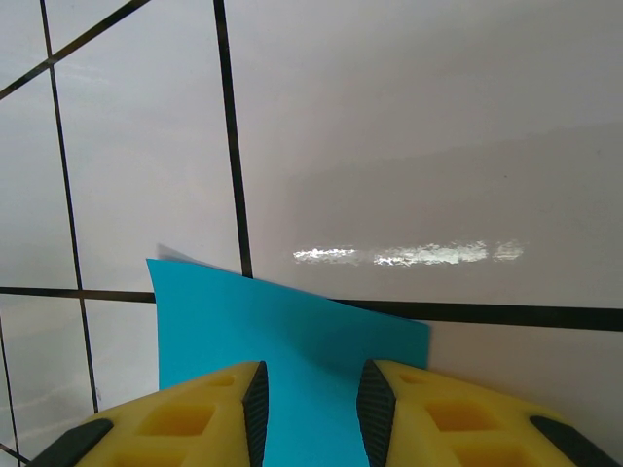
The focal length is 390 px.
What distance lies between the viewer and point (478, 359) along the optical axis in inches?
3.11

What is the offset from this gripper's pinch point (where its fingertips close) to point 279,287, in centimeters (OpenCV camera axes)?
(-1.1, -2.1, 1.2)

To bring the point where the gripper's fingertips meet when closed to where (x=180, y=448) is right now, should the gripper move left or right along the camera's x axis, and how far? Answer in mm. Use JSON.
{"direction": "left", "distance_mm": 22}

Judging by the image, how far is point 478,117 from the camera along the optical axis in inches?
2.93

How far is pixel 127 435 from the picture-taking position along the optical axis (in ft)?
0.20

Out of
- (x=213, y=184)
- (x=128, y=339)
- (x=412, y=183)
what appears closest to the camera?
(x=412, y=183)

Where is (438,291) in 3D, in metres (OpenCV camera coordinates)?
(0.027, 0.011, 0.082)

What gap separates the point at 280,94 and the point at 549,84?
0.06 m

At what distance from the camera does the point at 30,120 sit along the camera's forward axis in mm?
176

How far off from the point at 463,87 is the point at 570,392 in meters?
0.06

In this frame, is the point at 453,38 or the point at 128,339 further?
the point at 128,339

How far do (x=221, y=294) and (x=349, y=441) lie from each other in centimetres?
5.5

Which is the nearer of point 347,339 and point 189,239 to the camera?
point 347,339

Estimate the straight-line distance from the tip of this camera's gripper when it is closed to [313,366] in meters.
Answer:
0.008

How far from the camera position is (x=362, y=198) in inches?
3.52

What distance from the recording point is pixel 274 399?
4.32 inches

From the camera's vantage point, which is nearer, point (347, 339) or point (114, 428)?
point (114, 428)

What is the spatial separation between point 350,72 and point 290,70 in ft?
0.06

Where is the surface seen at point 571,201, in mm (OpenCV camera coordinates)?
(46, -6, 68)

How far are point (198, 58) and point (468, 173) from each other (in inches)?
3.36

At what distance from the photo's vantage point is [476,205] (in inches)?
3.00

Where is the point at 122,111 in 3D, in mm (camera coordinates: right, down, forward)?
(-68, -45, 137)

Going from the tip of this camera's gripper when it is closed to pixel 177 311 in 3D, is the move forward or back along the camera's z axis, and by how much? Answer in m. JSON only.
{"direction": "forward", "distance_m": 0.037}

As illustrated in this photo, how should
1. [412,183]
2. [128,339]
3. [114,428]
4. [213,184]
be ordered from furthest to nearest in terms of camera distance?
1. [128,339]
2. [213,184]
3. [412,183]
4. [114,428]

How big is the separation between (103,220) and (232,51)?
87 mm

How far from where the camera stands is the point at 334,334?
0.317ft

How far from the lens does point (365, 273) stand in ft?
0.30
